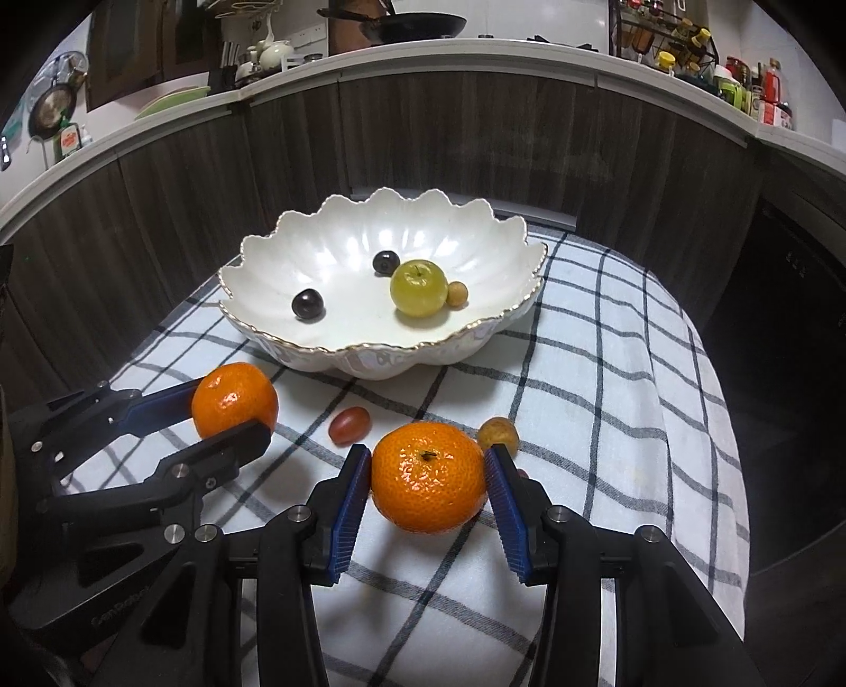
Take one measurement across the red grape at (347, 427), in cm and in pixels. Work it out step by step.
Real size ≈ 2.9 cm
Edges: (329, 435), (371, 417)
Apparent size = √((371 - 329)² + (435 - 417)²) = 46 px
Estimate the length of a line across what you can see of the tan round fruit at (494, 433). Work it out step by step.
Real size ≈ 2.5 cm
Edges: (478, 431), (520, 438)
Apparent size = √((520 - 478)² + (438 - 431)²) = 43 px
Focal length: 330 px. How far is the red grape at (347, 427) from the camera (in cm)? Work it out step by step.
Distance from the camera = focal length × real size / apparent size = 330 × 2.9 / 46 = 20.8 cm
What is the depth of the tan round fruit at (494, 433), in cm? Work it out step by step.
Distance from the camera = focal length × real size / apparent size = 330 × 2.5 / 43 = 19.2 cm
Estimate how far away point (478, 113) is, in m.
0.539
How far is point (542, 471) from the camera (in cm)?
18.2
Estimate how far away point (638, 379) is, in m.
0.217
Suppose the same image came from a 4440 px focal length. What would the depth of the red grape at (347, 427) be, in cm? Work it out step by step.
Distance from the camera = focal length × real size / apparent size = 4440 × 2.9 / 46 = 279.9 cm
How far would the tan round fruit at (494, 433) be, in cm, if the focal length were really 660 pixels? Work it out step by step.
Distance from the camera = focal length × real size / apparent size = 660 × 2.5 / 43 = 38.4 cm
